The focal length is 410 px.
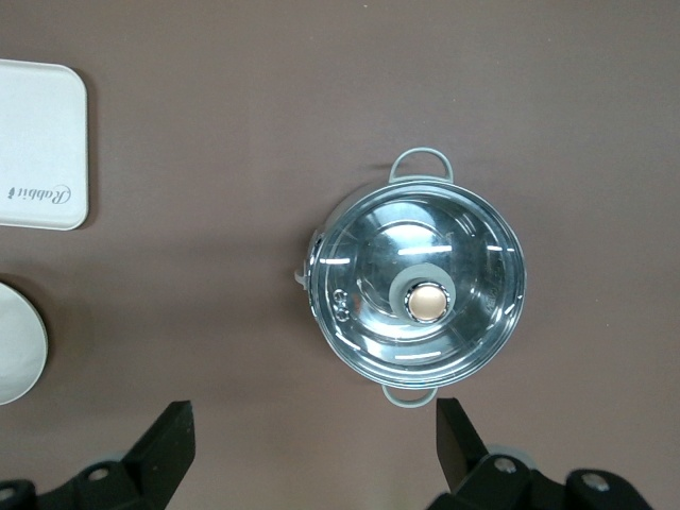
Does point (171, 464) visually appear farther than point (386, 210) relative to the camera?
No

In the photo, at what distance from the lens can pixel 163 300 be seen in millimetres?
592

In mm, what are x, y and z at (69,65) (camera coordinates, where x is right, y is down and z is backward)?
(-365, -256, -544)

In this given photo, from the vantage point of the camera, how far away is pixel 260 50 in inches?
21.31

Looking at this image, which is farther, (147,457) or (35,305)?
(35,305)

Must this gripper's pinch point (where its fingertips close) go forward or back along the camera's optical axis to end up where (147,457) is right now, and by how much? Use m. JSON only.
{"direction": "back", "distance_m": 0.050}

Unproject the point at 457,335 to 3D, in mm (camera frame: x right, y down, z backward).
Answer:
(145, 99, -517)

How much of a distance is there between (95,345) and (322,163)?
428 millimetres

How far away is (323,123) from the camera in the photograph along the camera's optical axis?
0.555 meters

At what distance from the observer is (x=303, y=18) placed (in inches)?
21.07

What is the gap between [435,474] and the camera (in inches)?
24.81

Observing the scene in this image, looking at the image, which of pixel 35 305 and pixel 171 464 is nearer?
pixel 171 464

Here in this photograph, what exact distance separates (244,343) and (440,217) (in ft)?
1.084

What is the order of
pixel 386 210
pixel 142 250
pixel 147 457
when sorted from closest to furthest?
pixel 147 457, pixel 386 210, pixel 142 250

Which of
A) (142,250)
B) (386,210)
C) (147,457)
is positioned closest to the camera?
(147,457)

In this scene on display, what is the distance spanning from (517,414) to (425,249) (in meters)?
0.296

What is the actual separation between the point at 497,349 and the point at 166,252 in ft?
1.497

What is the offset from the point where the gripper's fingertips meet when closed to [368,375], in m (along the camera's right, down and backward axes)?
(0.040, 0.076, -0.305)

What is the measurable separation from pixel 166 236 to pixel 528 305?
20.72 inches

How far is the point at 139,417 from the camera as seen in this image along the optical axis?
0.618 meters

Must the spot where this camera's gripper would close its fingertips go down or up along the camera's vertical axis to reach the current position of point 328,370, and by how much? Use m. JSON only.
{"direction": "down", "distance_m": 0.108}

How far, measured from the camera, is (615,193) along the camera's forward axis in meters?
0.566

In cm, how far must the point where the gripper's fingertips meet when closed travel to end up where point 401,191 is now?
32.7

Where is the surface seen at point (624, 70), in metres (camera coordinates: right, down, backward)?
(0.375, -0.248, -0.542)

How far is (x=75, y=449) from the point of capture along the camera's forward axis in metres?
0.627

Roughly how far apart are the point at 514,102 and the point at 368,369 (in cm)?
40.0

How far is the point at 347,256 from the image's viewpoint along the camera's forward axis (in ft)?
1.728
